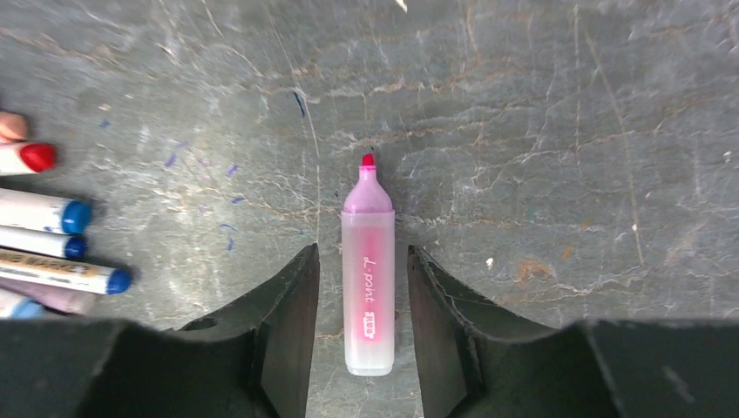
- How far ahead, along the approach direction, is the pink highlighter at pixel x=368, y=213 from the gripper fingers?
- 2.0cm.
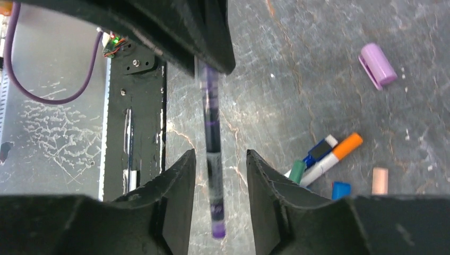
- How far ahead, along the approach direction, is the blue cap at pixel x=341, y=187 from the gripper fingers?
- 0.9cm.
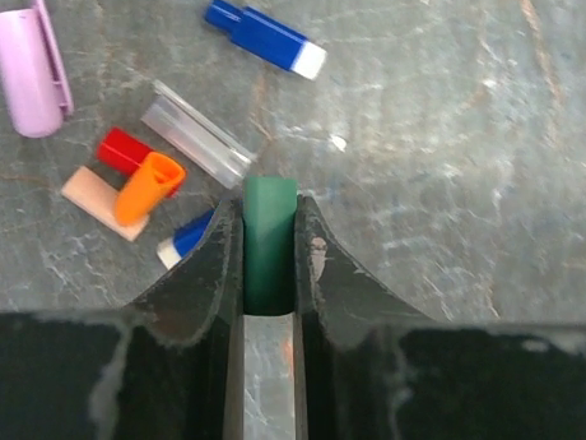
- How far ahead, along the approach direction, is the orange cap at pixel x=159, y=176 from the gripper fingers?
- 2.5cm.
